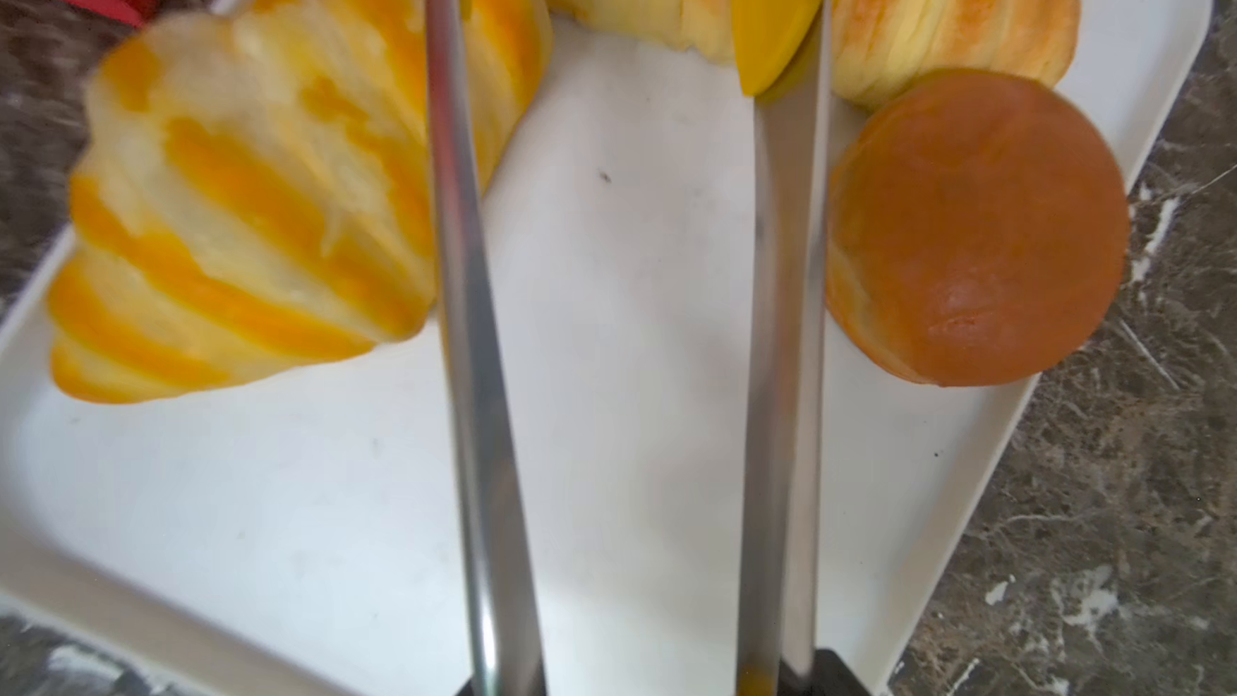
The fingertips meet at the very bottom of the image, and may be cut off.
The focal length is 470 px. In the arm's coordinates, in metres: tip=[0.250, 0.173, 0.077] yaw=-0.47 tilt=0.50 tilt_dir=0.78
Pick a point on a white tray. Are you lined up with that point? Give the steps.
White tray: at (227, 530)
Where the gripper would land: (629, 569)
Error right in the picture ≈ -0.120 m
Error up in the picture ≈ 0.016 m
Picture right, in the arm's axes = (cos(yaw), sin(yaw)) = (cos(-0.47), sin(-0.47)) = (0.892, -0.453)
Picture up, in the arm's axes = (-sin(yaw), cos(yaw)) = (0.453, 0.892)
Move = error right × picture right + error up × picture up = -0.120 × (0.892, -0.453) + 0.016 × (0.453, 0.892) = (-0.100, 0.069) m
Goal = tip + move = (0.250, 0.173) + (-0.100, 0.069) = (0.150, 0.242) m
Distance to move = √((-0.100)² + 0.069²) = 0.121 m
Lined up (within 0.02 m)? 0.121 ≥ 0.02, so no
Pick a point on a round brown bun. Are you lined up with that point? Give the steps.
Round brown bun: at (975, 192)
Where the gripper would land: (629, 569)
Error right in the picture ≈ 0.094 m
Error up in the picture ≈ 0.109 m
Picture right, in the arm's axes = (cos(yaw), sin(yaw)) = (cos(-0.47), sin(-0.47)) = (0.892, -0.453)
Picture up, in the arm's axes = (-sin(yaw), cos(yaw)) = (0.453, 0.892)
Move = error right × picture right + error up × picture up = 0.094 × (0.892, -0.453) + 0.109 × (0.453, 0.892) = (0.133, 0.055) m
Goal = tip + move = (0.250, 0.173) + (0.133, 0.055) = (0.383, 0.228) m
Distance to move = √(0.133² + 0.055²) = 0.144 m
Lined up (within 0.02 m)? 0.144 ≥ 0.02, so no
